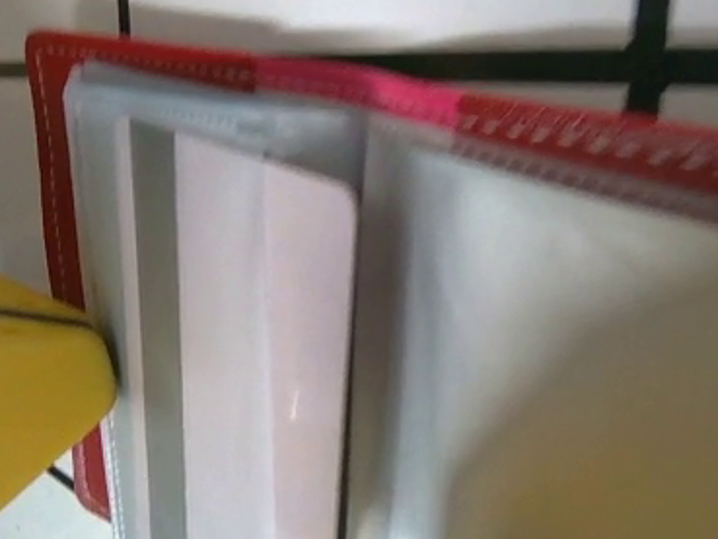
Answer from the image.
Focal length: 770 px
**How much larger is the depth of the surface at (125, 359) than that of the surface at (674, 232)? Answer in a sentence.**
The gap is 68mm.

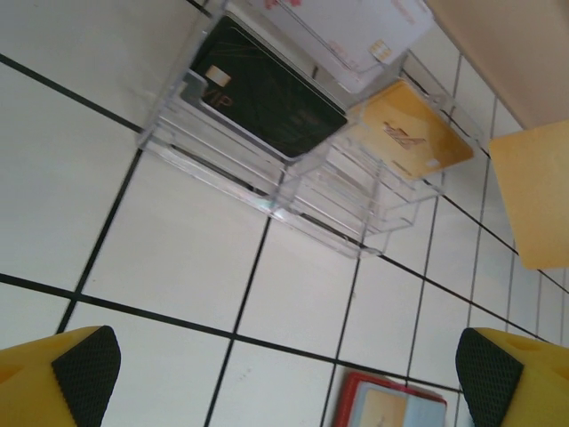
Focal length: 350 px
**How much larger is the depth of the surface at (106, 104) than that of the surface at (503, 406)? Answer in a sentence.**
The gap is 125mm.

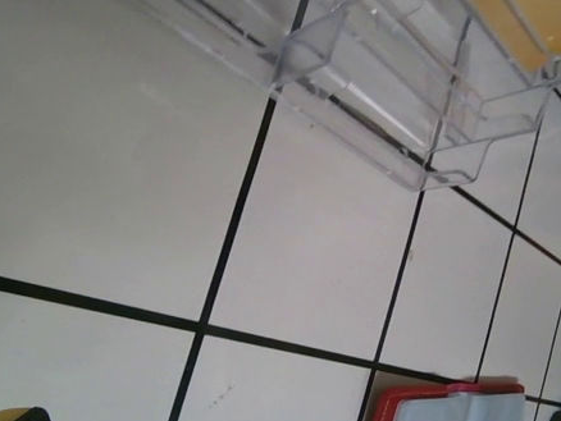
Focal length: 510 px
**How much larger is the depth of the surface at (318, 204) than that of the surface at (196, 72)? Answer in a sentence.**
The gap is 37mm.

